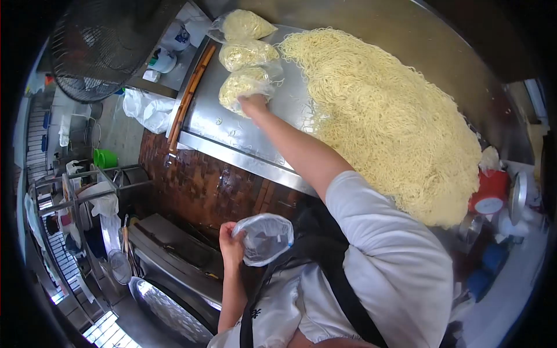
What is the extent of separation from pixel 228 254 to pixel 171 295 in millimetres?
1021

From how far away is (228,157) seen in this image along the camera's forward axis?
2.081ft

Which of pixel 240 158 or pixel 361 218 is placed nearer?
pixel 361 218

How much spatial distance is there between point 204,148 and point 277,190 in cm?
90.0

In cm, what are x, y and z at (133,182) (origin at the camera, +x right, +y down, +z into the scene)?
(-195.9, 7.8, 174.0)

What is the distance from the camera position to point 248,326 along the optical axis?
210mm

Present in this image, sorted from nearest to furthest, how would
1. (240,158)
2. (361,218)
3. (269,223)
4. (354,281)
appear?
(354,281)
(361,218)
(269,223)
(240,158)

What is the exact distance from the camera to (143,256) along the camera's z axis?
0.88m

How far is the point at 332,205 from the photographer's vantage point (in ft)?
1.01

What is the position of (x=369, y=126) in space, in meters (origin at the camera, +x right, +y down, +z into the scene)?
(0.259, -0.150, 0.477)

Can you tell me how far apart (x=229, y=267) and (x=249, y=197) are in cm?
113.7

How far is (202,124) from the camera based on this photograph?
2.127ft

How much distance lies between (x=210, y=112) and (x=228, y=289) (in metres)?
0.63

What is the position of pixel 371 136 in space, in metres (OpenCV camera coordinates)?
(0.272, -0.123, 0.494)

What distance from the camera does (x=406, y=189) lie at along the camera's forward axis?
1.762 feet

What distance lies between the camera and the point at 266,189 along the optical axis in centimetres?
151.2

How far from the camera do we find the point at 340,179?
12.23 inches

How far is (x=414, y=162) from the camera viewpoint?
50.1cm

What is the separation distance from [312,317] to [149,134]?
214.9 cm

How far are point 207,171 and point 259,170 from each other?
111.7 cm

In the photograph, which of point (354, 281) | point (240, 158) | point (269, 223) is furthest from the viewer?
point (240, 158)

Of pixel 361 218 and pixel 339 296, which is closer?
pixel 339 296

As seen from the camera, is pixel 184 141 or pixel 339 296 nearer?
pixel 339 296
